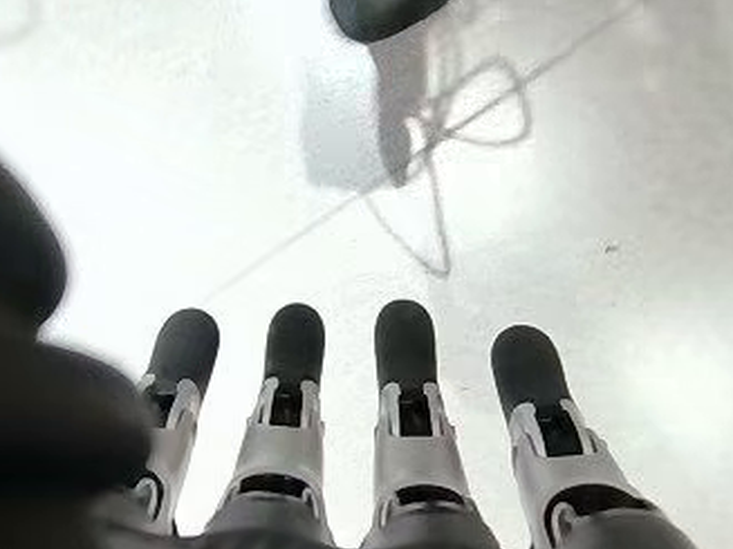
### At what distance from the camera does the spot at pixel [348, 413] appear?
roughly 64.3 centimetres

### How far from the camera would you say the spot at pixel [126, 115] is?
roughly 59.4 centimetres

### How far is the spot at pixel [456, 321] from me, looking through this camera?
roughly 60.3 centimetres

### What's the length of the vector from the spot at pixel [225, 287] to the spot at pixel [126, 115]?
roughly 17.0 centimetres

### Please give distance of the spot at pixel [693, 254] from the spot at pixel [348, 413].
roughly 30.8 centimetres

